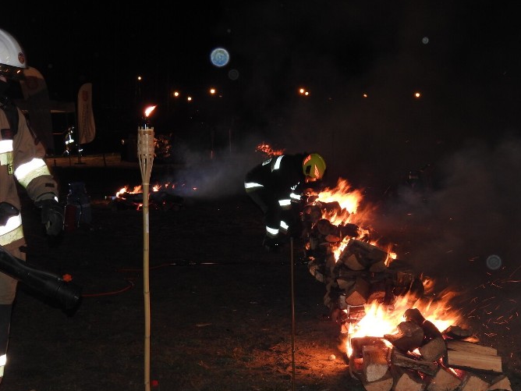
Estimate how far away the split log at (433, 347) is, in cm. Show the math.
Endpoints: (422, 357), (445, 343)
True size ~ 22.3 cm
Apparent size = sqrt((445 - 422)**2 + (357 - 343)**2) = 27 px
Focal length ~ 600 px
Distance from the camera = focal length * true size / apparent size = 600 * 22.3 / 27 = 495.6 cm
